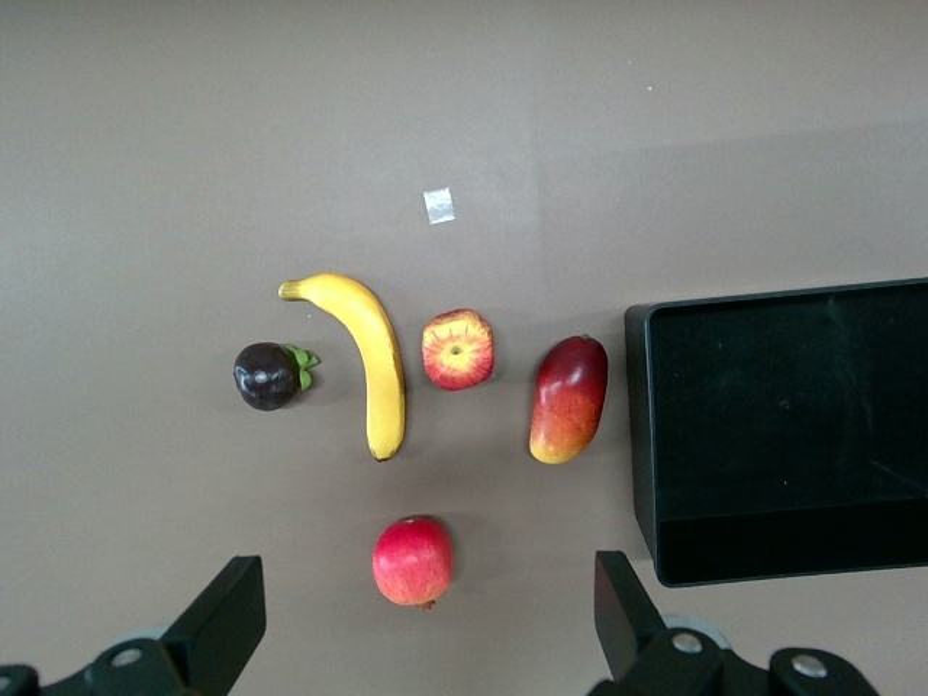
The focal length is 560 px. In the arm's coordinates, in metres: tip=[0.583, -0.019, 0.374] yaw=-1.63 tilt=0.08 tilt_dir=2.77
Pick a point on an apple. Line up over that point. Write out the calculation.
Apple: at (458, 334)
Where the gripper would land: (465, 365)
Gap right in the image ≈ -0.006 m
Gap up in the image ≈ 0.027 m
Image right, in the arm's axes = (cos(yaw), sin(yaw)) = (cos(-1.63), sin(-1.63)) = (-0.059, -0.998)
Image up, in the arm's axes = (-sin(yaw), cos(yaw)) = (0.998, -0.059)
Move = gap right × image right + gap up × image up = -0.006 × (-0.059, -0.998) + 0.027 × (0.998, -0.059) = (0.027, 0.004) m
New position = tip + move = (0.583, -0.019) + (0.027, 0.004) = (0.610, -0.015) m
Length of the move = √(0.027² + 0.004²) = 0.027 m
Lined up before the move (within 0.02 m)? 0.027 ≥ 0.02, so no
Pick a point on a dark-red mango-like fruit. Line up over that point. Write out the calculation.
Dark-red mango-like fruit: at (572, 377)
Where the gripper would land: (465, 365)
Gap right in the image ≈ 0.091 m
Gap up in the image ≈ -0.014 m
Image right, in the arm's axes = (cos(yaw), sin(yaw)) = (cos(-1.63), sin(-1.63)) = (-0.059, -0.998)
Image up, in the arm's axes = (-sin(yaw), cos(yaw)) = (0.998, -0.059)
Move = gap right × image right + gap up × image up = 0.091 × (-0.059, -0.998) + (-0.014) × (0.998, -0.059) = (-0.019, -0.090) m
New position = tip + move = (0.583, -0.019) + (-0.019, -0.090) = (0.564, -0.109) m
Length of the move = √((-0.019)² + (-0.090)²) = 0.092 m
Lined up before the move (within 0.02 m)? 0.092 ≥ 0.02, so no
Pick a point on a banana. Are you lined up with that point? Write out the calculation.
Banana: at (340, 296)
Where the gripper would land: (465, 365)
Gap right in the image ≈ -0.113 m
Gap up in the image ≈ 0.059 m
Image right, in the arm's axes = (cos(yaw), sin(yaw)) = (cos(-1.63), sin(-1.63)) = (-0.059, -0.998)
Image up, in the arm's axes = (-sin(yaw), cos(yaw)) = (0.998, -0.059)
Move = gap right × image right + gap up × image up = -0.113 × (-0.059, -0.998) + 0.059 × (0.998, -0.059) = (0.066, 0.109) m
New position = tip + move = (0.583, -0.019) + (0.066, 0.109) = (0.649, 0.090) m
Length of the move = √(0.066² + 0.109²) = 0.127 m
Lined up (within 0.02 m)? 0.127 ≥ 0.02, so no
